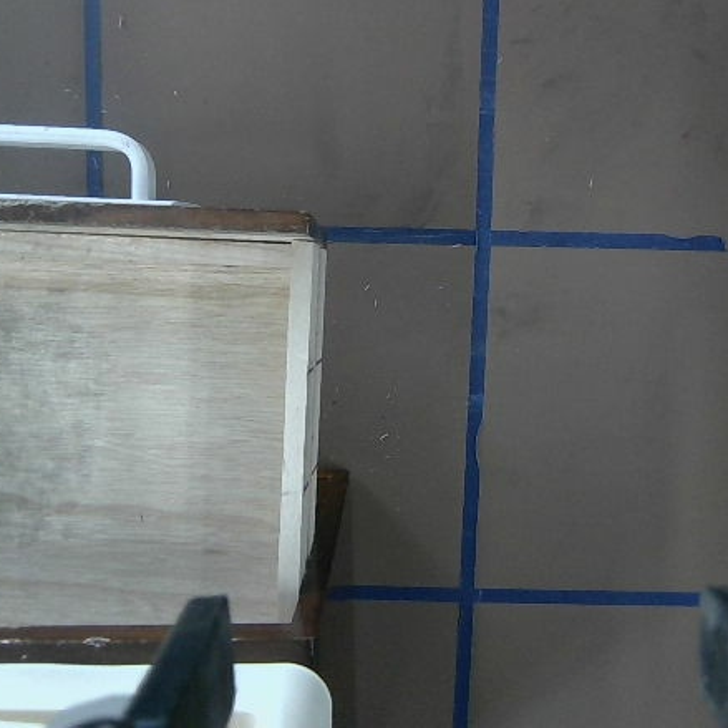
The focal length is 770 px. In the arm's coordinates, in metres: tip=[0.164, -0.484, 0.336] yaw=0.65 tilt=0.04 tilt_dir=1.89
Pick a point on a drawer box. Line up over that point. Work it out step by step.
Drawer box: pixel (95, 372)
Where the gripper would land: (419, 387)
Offset right in the image ≈ -0.159 m
Offset up in the image ≈ 0.028 m
Image right, in the arm's axes = (cos(yaw), sin(yaw)) = (cos(0.65), sin(0.65)) = (0.796, 0.605)
Image up, in the arm's axes = (-sin(yaw), cos(yaw)) = (-0.605, 0.796)
Move = offset right · image right + offset up · image up = -0.159 · (0.796, 0.605) + 0.028 · (-0.605, 0.796) = (-0.144, -0.074) m
New position = tip + move = (0.164, -0.484) + (-0.144, -0.074) = (0.020, -0.558) m
Length of the move = √((-0.144)² + (-0.074)²) = 0.162 m
Lined up already (within 0.02 m)? 0.162 ≥ 0.02, so no
